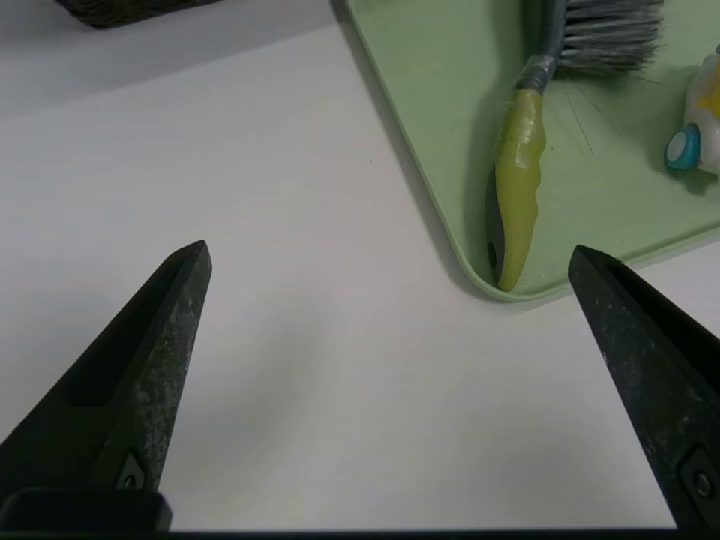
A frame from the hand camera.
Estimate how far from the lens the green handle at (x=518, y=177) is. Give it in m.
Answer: That's 0.268 m.
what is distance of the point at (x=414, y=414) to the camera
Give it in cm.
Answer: That's 25.9 cm.
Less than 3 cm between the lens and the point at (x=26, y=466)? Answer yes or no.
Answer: No
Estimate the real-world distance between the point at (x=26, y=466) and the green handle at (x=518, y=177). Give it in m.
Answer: Straight line: 0.256 m.
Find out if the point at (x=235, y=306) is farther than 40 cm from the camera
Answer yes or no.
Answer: No
